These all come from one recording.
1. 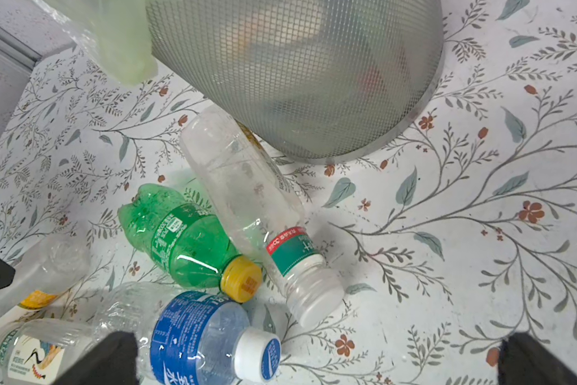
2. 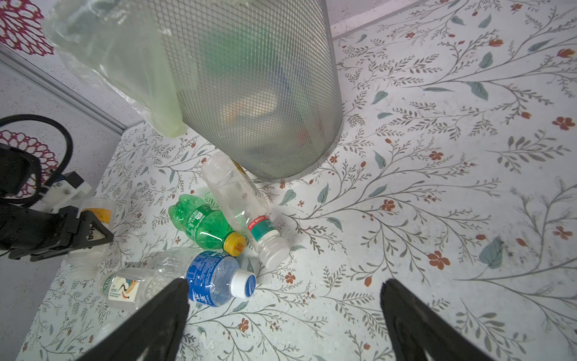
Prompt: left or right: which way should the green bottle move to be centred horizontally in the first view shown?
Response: right

